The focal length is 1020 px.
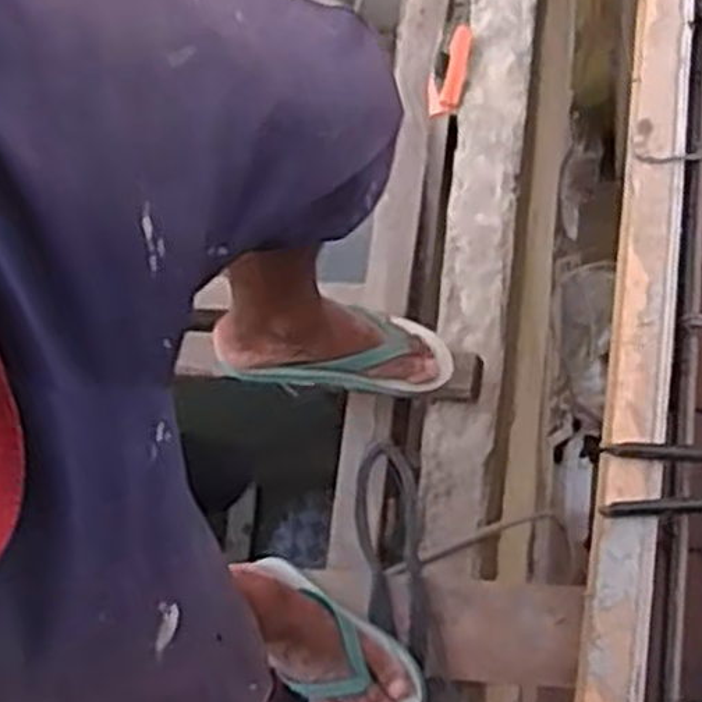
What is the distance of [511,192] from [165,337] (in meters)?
0.866

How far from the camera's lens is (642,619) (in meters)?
0.757

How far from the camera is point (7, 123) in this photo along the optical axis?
1.775 feet

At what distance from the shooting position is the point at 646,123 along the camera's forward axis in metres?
0.897

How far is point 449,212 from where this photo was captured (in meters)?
1.425

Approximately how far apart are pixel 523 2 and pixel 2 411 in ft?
3.814

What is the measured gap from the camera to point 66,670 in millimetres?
585

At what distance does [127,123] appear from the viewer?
1.914 ft

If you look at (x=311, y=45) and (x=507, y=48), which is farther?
(x=507, y=48)

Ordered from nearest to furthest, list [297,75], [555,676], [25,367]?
[25,367], [297,75], [555,676]

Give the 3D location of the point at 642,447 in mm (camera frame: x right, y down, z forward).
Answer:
(234, 78, 792)

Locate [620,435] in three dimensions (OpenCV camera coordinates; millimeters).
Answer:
(217, 68, 800)

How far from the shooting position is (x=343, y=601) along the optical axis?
119.3cm

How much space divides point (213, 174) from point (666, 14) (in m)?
0.518

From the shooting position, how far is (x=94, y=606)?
595 mm

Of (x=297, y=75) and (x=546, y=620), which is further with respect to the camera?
(x=546, y=620)

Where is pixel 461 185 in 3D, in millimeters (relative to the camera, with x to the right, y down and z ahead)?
(157, -227, 1423)

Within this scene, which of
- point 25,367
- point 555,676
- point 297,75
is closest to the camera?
point 25,367

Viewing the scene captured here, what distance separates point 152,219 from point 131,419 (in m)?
0.113

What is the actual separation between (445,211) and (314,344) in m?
0.416

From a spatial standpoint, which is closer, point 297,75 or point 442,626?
point 297,75

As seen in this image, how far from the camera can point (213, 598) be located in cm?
70.7

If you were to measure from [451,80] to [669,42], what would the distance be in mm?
585
